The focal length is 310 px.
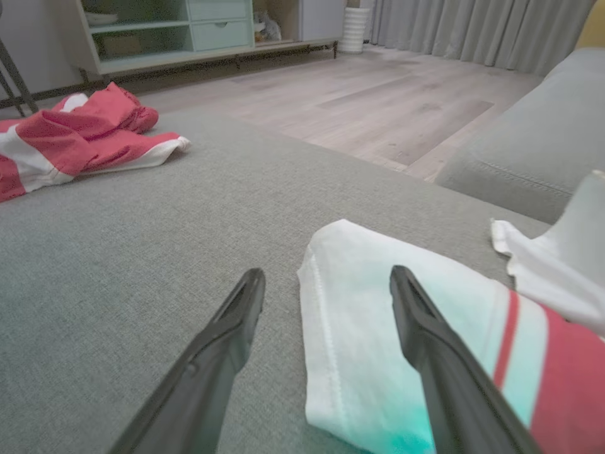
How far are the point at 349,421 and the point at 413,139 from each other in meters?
1.458

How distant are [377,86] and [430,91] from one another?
1.133 ft

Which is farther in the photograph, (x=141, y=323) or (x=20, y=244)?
(x=20, y=244)

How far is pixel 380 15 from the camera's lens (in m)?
3.423

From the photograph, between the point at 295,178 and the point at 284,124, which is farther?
the point at 284,124

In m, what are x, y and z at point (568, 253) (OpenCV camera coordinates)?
(0.166, 0.016, 0.179)

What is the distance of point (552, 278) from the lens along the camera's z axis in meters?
0.176

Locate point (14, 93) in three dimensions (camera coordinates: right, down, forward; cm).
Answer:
(-140.8, -65.3, 159.3)

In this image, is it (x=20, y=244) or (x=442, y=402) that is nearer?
(x=442, y=402)

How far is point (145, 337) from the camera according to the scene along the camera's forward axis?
6.38 inches

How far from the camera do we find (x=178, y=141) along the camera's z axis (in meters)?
0.336

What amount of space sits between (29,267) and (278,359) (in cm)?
18.4

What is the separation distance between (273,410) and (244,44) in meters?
2.379

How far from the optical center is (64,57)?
1.738m

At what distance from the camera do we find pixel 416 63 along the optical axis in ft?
9.283

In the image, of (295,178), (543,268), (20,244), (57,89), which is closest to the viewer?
(543,268)

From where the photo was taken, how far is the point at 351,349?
5.10 inches

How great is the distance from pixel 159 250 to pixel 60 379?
92 mm

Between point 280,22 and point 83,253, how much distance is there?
2.767 meters

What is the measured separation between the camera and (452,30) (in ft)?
9.972

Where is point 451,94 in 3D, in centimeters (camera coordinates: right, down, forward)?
(97.2, -86.2, 202.2)

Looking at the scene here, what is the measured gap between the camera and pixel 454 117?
1.647 m

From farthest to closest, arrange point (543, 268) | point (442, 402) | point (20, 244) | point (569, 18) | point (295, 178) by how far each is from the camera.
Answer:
point (569, 18)
point (295, 178)
point (20, 244)
point (543, 268)
point (442, 402)
